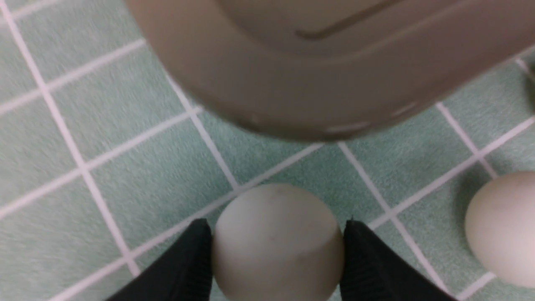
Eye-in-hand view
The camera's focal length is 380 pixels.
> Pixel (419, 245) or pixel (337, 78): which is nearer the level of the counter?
Pixel (419, 245).
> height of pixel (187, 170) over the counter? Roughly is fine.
0 cm.
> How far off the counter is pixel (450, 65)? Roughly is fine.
9 cm.
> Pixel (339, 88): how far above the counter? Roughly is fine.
9 cm.
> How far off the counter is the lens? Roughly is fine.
15 cm.
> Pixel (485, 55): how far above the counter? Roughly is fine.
9 cm.
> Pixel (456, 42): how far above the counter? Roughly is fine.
9 cm.
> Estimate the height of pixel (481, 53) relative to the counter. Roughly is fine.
9 cm.
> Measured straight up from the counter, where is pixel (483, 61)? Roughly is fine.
9 cm.
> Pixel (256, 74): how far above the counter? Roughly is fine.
9 cm.
